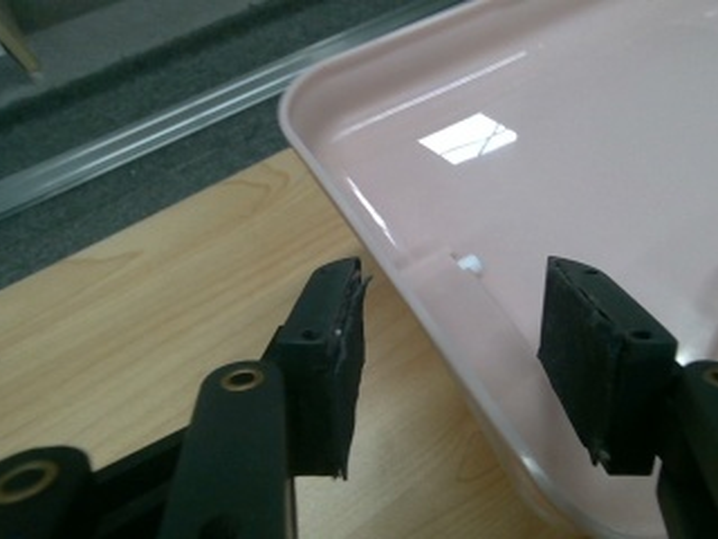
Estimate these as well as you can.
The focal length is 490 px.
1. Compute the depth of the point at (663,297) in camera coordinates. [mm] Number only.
118
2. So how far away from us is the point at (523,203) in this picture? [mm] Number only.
142
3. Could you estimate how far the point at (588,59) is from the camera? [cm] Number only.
17.4
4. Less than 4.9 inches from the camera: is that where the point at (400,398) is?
nope
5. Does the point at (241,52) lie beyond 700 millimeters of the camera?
yep
